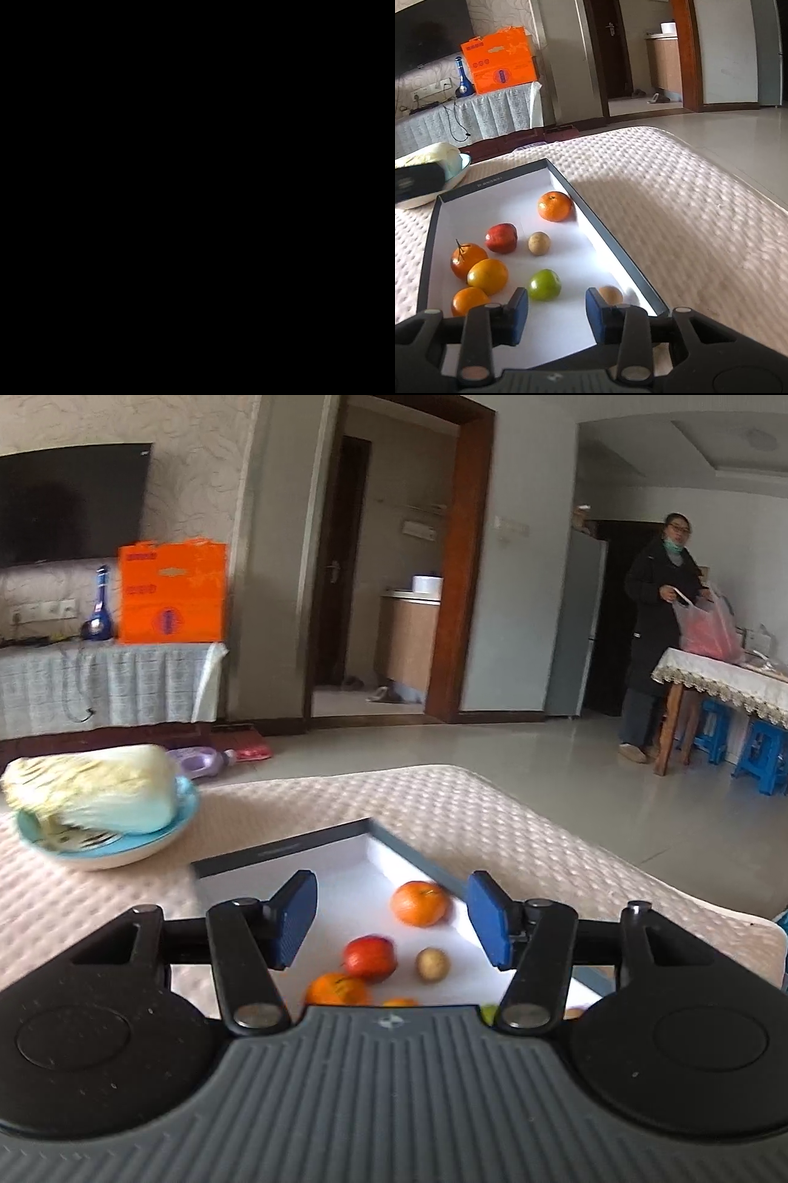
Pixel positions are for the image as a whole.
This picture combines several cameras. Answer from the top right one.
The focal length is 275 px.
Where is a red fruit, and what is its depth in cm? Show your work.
Location: (502, 238)
Edges: (485, 238), (517, 238)
Size in pixels = 517 − 485 = 32 px
Physical size ≈ 3.5 cm
Distance = focal length × physical size / size in pixels = 275 × 3.5 / 32 = 30.1 cm
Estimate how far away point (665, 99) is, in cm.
275.2
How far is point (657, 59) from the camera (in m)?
2.736
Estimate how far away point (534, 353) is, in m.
0.195
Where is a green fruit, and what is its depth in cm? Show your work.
Location: (544, 284)
Edges: (529, 285), (561, 285)
Size in pixels = 561 − 529 = 32 px
Physical size ≈ 2.7 cm
Distance = focal length × physical size / size in pixels = 275 × 2.7 / 32 = 23.2 cm
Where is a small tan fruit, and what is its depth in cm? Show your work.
Location: (539, 243)
Edges: (537, 232), (541, 255)
Size in pixels = √((541 − 537)² + (255 − 232)²) = 23 px
Physical size ≈ 2.4 cm
Distance = focal length × physical size / size in pixels = 275 × 2.4 / 23 = 28.7 cm
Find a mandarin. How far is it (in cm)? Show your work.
Location: (555, 206)
Edges: (555, 191), (555, 222)
Size in pixels = 222 − 191 = 31 px
Physical size ≈ 3.6 cm
Distance = focal length × physical size / size in pixels = 275 × 3.6 / 31 = 31.9 cm
